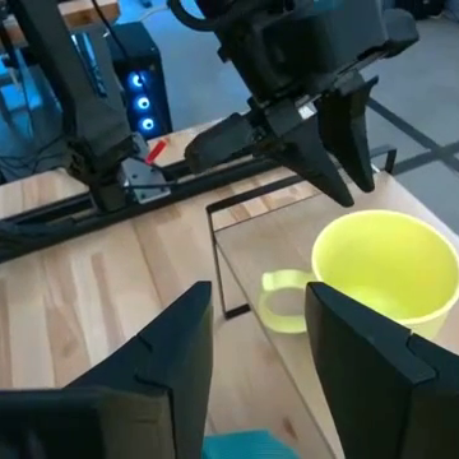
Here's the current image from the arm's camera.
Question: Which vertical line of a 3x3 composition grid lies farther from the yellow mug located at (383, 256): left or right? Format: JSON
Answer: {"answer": "left"}

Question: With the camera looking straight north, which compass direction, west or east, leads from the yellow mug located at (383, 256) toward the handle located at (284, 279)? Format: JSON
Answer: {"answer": "west"}

